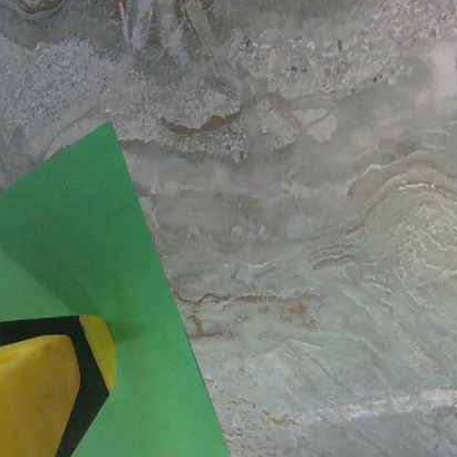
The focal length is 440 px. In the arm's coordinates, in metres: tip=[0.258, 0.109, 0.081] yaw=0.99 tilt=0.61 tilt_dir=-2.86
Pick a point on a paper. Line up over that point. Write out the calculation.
Paper: pixel (59, 245)
Going straight down, the gripper lands at: (378, 279)
Gap right in the image: about -0.168 m
Gap up in the image: about 0.000 m
Image right, in the arm's axes = (cos(yaw), sin(yaw)) = (cos(0.99), sin(0.99)) = (0.549, 0.836)
Image up, in the arm's axes = (-sin(yaw), cos(yaw)) = (-0.836, 0.549)
Move = gap right * image right + gap up * image up = -0.168 * (0.549, 0.836) + 0.000 * (-0.836, 0.549) = (-0.092, -0.140) m
Goal = tip + move = (0.258, 0.109) + (-0.092, -0.140) = (0.166, -0.031) m
Distance to move = sqrt((-0.092)^2 + (-0.140)^2) = 0.168 m
Lined up before the move (within 0.02 m)? 0.168 >= 0.02, so no
